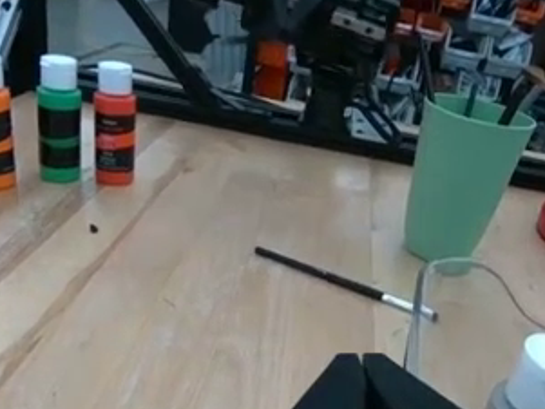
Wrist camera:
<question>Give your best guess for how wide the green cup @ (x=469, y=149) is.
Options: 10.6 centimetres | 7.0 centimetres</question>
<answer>7.0 centimetres</answer>
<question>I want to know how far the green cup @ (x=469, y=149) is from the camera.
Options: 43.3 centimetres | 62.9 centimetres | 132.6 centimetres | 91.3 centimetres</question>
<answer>43.3 centimetres</answer>
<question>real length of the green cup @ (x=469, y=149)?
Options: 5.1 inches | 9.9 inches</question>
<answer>5.1 inches</answer>
